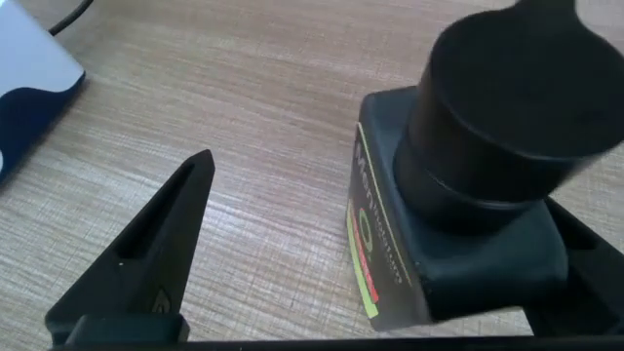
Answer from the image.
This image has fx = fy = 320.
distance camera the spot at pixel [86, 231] It's about 0.180 m away.
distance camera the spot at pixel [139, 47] It's about 0.246 m away.
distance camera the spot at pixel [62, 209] It's about 0.187 m away.
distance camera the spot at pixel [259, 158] It's about 0.198 m away.
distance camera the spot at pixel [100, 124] It's about 0.213 m away.
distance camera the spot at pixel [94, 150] It's about 0.204 m away.
